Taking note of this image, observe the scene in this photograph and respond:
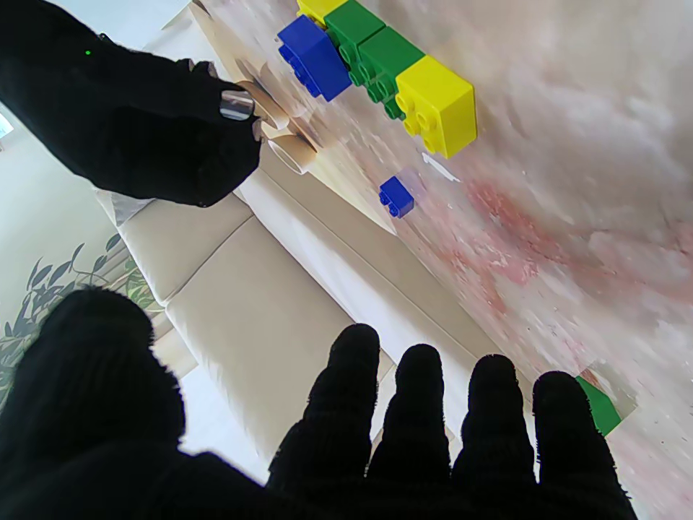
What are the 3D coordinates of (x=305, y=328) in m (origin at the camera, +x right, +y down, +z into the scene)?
(-0.060, 0.106, 0.617)

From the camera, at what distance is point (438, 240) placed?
403 millimetres

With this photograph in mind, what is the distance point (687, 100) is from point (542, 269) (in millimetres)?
149

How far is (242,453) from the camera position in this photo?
1.854 ft

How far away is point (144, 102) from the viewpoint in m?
0.20

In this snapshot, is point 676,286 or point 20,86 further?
point 20,86

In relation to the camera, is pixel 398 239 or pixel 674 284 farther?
pixel 398 239

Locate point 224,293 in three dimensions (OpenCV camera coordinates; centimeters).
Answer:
(-20.0, 5.6, 67.9)

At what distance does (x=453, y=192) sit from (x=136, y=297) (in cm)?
63.8

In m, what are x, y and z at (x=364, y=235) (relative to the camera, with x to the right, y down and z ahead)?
(0.032, -0.042, 0.663)

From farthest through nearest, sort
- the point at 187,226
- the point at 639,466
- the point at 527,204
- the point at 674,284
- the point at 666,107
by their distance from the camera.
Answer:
the point at 187,226 → the point at 639,466 → the point at 527,204 → the point at 674,284 → the point at 666,107

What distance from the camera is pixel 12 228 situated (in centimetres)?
87.9

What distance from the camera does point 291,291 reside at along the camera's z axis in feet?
2.14

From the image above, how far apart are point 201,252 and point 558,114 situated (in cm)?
68.5

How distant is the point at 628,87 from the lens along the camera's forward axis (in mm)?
99

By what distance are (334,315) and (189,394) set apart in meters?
0.25

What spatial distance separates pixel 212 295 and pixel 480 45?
2.033 ft

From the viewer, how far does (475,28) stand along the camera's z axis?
137 mm

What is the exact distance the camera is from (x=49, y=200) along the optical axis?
895 mm

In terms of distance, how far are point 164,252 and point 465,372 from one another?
562 millimetres

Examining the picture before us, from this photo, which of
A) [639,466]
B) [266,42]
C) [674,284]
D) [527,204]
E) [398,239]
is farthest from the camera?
[398,239]

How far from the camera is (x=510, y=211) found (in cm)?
21.1
